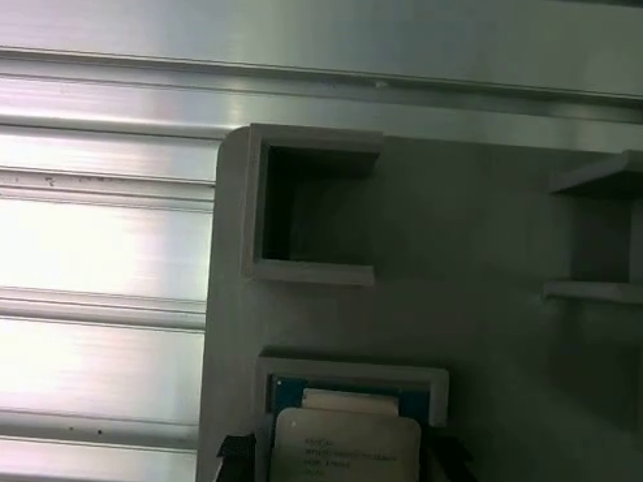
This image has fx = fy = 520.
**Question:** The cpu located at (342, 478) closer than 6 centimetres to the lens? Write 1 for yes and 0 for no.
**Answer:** 0

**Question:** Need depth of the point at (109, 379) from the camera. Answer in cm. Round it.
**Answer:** 17 centimetres

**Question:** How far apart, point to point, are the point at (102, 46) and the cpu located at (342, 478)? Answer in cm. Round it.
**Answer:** 16 centimetres

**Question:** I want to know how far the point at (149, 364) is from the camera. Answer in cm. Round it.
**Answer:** 17 centimetres

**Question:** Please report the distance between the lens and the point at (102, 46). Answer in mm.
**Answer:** 171 millimetres

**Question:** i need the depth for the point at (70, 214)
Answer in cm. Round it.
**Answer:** 17 centimetres

